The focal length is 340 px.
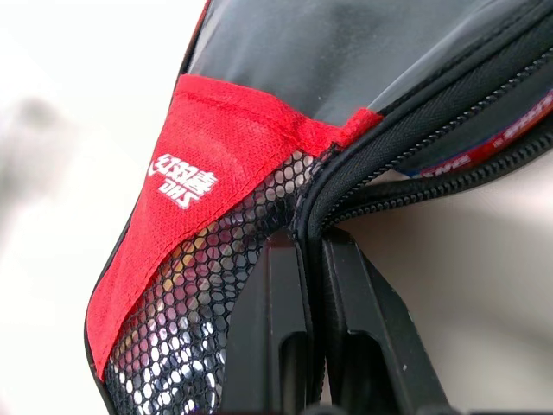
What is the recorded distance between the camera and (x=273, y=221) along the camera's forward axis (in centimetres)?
10.4

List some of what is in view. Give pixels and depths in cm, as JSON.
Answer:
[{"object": "paddle", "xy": [485, 146], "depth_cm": 9.1}]

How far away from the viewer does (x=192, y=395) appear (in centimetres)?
9.9

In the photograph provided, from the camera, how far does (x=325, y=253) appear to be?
0.08 metres

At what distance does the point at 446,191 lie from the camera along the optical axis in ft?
0.31

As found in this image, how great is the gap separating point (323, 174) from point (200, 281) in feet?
0.17

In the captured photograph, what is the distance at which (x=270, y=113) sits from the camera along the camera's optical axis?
11.2cm

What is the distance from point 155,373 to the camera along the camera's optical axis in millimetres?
108

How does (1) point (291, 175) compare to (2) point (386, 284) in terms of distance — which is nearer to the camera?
(2) point (386, 284)

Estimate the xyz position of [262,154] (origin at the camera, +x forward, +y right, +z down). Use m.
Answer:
(0.108, -0.003, -0.017)

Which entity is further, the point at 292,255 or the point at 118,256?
the point at 118,256

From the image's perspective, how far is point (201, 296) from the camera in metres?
0.11

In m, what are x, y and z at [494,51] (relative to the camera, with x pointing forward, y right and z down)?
(0.070, 0.046, -0.033)

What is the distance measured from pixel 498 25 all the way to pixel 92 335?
0.16 meters

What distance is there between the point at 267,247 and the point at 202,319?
4.1 centimetres

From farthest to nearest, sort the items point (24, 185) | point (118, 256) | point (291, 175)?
point (24, 185)
point (118, 256)
point (291, 175)

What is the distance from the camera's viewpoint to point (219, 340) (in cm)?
10.1
